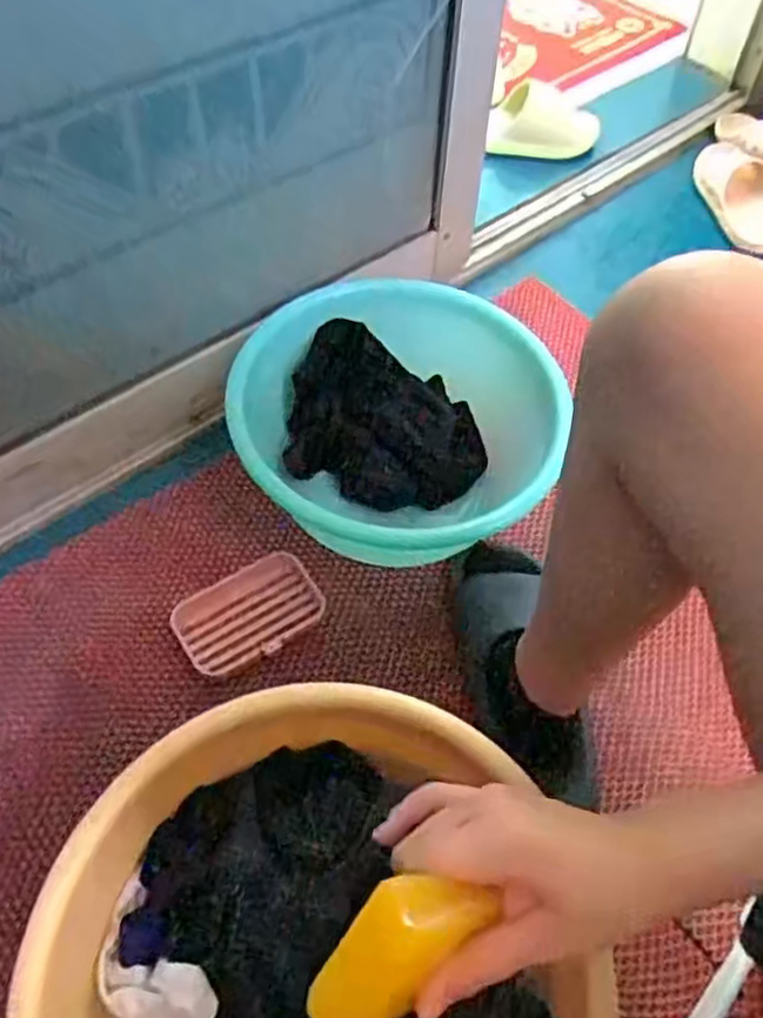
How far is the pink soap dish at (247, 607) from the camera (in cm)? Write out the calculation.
Endpoints: (183, 652), (315, 582)
Actual span ≈ 14.5 cm
Span in pixels = sqrt((315 - 183)^2 + (652 - 582)^2) = 149 px
Focal length ≈ 770 px
Depth = focal length * actual span / span in pixels = 770 * 14.5 / 149 = 74.9 cm
